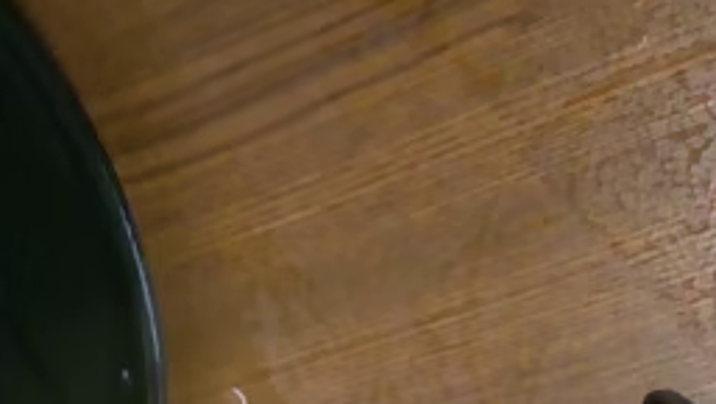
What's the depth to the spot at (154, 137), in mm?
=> 265 millimetres.
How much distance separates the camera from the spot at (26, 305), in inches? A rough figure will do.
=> 11 inches.
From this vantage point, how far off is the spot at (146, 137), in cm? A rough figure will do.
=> 27 centimetres.
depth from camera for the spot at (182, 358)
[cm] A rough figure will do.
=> 29 centimetres.
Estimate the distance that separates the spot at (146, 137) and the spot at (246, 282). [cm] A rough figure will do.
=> 5 centimetres.
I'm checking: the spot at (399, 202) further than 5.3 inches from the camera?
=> Yes.
